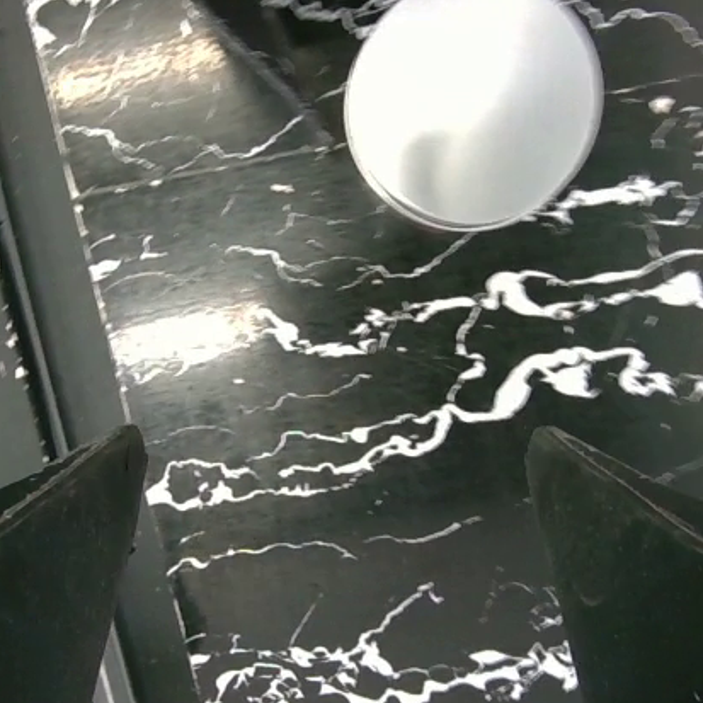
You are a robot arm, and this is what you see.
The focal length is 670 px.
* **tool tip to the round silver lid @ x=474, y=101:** 131 millimeters
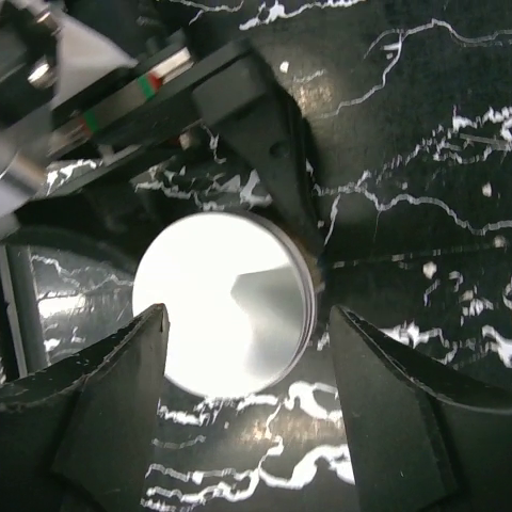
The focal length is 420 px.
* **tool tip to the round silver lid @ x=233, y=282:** 31 millimeters
